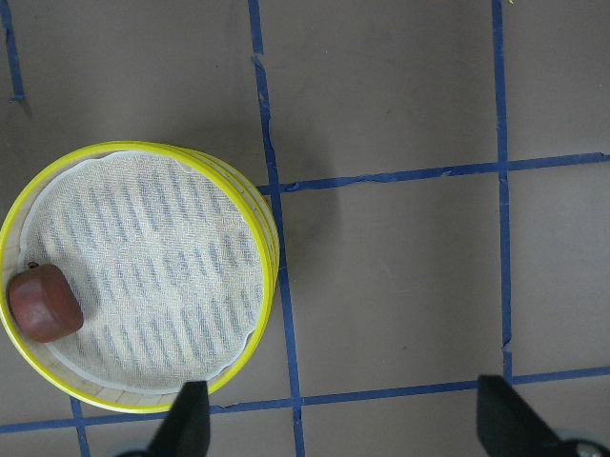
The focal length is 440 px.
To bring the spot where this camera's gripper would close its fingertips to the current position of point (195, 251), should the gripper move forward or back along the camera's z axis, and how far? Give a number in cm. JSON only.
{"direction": "forward", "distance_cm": 21.7}

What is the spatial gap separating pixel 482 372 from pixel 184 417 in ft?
1.46

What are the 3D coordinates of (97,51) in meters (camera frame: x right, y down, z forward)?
(-0.205, -0.174, 0.433)

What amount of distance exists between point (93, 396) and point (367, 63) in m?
0.39

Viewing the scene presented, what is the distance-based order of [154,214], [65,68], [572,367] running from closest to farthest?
[154,214], [65,68], [572,367]

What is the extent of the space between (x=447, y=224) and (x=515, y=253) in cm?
8.0

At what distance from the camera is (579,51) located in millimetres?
437

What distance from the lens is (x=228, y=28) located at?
1.415 feet

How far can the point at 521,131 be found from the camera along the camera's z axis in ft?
1.47

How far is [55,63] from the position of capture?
1.426ft

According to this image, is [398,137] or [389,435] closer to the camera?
[398,137]

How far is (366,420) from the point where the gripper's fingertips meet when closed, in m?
0.38

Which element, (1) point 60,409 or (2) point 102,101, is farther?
(1) point 60,409

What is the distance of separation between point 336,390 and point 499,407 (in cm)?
38.4

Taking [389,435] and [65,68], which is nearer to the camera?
[65,68]

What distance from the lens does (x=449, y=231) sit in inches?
18.25

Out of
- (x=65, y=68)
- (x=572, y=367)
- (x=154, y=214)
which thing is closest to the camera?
(x=154, y=214)

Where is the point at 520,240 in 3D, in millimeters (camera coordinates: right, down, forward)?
(225, 12, 466)

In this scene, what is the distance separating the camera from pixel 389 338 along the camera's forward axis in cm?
48.2

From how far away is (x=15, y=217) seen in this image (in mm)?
347

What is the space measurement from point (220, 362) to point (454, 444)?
0.30 meters

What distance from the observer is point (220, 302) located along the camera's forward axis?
384mm

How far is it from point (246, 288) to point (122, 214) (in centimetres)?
12.1

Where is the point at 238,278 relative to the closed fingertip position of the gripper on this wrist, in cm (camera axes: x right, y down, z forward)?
(-7.0, -1.5, 22.0)

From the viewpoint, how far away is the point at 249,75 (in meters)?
0.44

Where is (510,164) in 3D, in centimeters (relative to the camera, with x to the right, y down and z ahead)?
(20.8, -6.6, 45.3)

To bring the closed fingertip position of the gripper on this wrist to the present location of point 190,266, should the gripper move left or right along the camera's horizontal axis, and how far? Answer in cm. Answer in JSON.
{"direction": "left", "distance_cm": 11.2}
